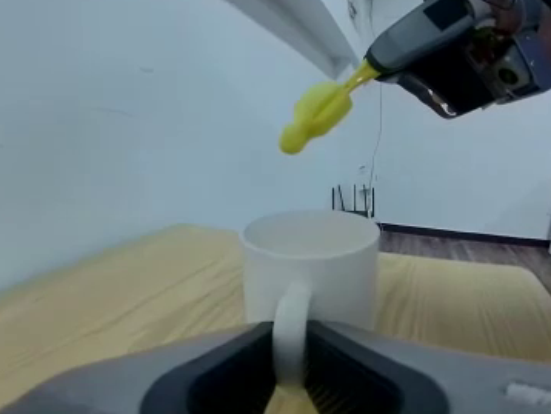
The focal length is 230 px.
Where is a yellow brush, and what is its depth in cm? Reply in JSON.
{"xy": [325, 103], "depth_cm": 13.8}
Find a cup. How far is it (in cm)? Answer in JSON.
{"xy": [303, 287], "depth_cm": 10.4}
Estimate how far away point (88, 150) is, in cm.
30.9
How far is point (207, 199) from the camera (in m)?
0.561
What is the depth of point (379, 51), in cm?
13.0
